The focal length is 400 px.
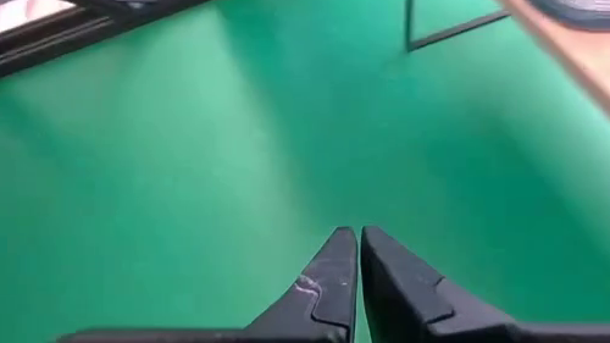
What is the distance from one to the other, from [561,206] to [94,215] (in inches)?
17.15

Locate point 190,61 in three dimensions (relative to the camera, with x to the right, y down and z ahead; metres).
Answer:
(-0.145, -0.140, 0.518)

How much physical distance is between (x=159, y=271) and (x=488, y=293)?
0.914 ft

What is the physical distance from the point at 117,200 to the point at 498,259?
1.192 ft

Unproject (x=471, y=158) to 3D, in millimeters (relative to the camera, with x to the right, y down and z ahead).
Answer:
(153, -12, 354)

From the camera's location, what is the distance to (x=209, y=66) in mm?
503

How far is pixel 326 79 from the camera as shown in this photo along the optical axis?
0.446 meters

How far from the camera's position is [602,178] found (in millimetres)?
319

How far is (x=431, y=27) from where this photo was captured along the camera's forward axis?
1.507 ft

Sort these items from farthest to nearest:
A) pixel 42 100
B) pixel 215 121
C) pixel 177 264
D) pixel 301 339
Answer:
pixel 42 100 → pixel 215 121 → pixel 177 264 → pixel 301 339

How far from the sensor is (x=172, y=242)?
37.2cm

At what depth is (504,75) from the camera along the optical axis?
397 mm

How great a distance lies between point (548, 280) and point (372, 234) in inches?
10.32

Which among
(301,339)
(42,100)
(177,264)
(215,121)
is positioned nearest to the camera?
(301,339)

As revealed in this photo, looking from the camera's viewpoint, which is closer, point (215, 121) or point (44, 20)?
point (215, 121)

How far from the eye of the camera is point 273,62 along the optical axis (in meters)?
0.481

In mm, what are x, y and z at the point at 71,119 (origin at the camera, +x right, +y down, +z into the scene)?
(-286, -64, 503)

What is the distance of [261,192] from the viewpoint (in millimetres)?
381

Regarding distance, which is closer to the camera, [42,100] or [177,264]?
[177,264]

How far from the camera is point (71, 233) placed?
0.403m

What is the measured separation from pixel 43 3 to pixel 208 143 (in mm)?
479

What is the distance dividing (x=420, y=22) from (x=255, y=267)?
342 millimetres
